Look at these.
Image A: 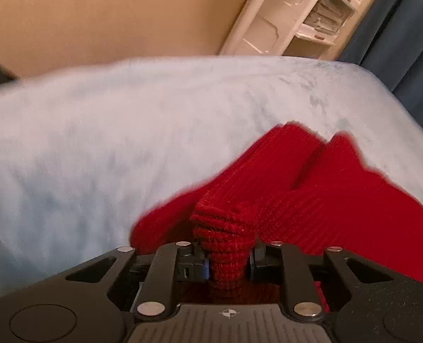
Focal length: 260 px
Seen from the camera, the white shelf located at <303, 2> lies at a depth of 30.3in.
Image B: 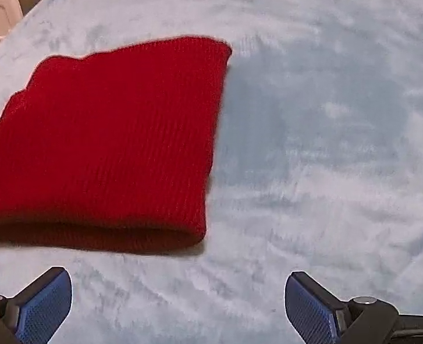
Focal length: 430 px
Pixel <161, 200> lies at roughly 15.1in from the camera.
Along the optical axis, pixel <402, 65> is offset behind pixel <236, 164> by 5.2in.
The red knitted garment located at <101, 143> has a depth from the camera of 16.4in.
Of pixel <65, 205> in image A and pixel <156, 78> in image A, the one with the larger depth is pixel <156, 78> in image A.
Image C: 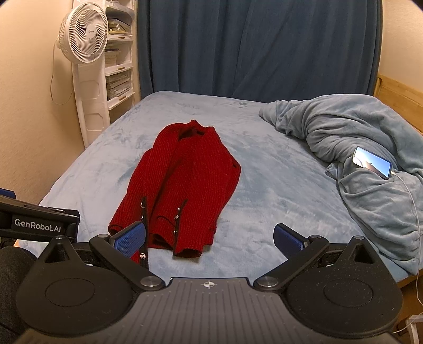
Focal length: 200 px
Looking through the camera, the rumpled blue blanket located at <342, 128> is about 26.2in away.
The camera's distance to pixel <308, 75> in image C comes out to 50.6in.
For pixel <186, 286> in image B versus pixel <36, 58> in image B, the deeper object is pixel <36, 58> in image B.
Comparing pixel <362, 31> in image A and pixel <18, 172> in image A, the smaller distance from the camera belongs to pixel <18, 172> in image A.
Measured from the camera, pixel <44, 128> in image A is 8.0in away.
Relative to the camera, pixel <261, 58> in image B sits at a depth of 25.0in.
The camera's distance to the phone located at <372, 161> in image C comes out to 20.4in.
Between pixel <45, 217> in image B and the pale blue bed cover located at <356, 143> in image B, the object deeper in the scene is the pale blue bed cover located at <356, 143> in image B.
